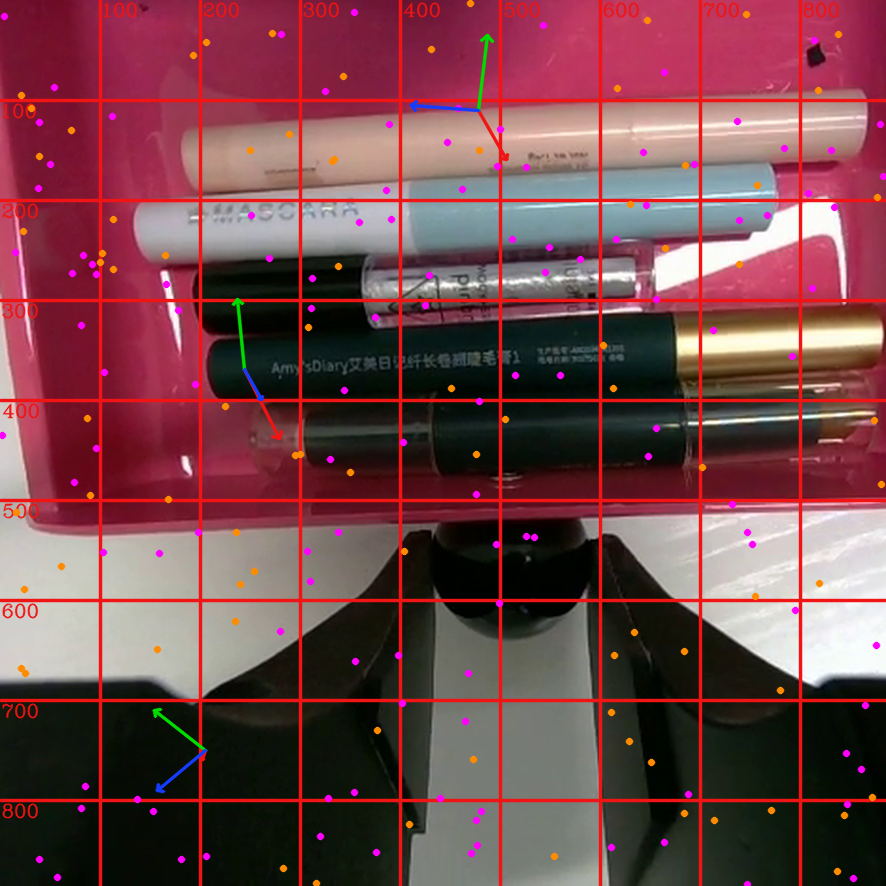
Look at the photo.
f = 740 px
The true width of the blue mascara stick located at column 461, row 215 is 1.4 cm.
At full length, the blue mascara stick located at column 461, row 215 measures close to 12.8 cm.
